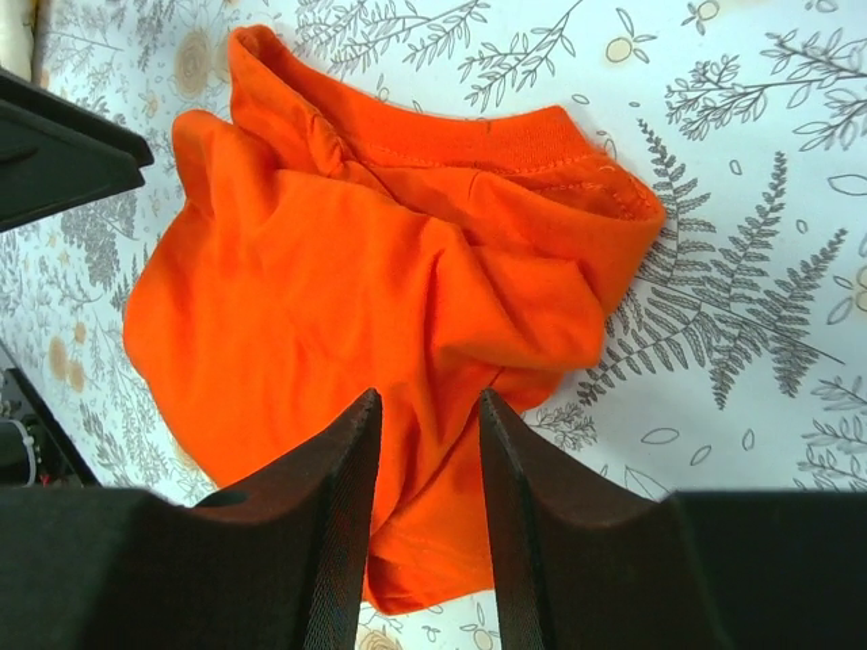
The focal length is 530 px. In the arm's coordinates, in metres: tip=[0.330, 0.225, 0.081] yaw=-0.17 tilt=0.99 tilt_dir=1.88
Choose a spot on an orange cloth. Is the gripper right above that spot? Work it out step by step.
Orange cloth: at (359, 243)
Going straight down, the gripper lands at: (493, 385)
Gap right in the picture ≈ -0.048 m
Gap up in the picture ≈ 0.050 m
Picture right, in the arm's axes = (cos(yaw), sin(yaw)) = (cos(-0.17), sin(-0.17)) = (0.986, -0.169)
Picture up, in the arm's axes = (-sin(yaw), cos(yaw)) = (0.169, 0.986)
Move = gap right * picture right + gap up * picture up = -0.048 * (0.986, -0.169) + 0.050 * (0.169, 0.986) = (-0.039, 0.057) m
Goal = tip + move = (0.330, 0.225) + (-0.039, 0.057) = (0.291, 0.282) m
Distance to move = sqrt((-0.039)^2 + 0.057^2) = 0.069 m
Lined up (within 0.02 m)? 0.069 >= 0.02, so no
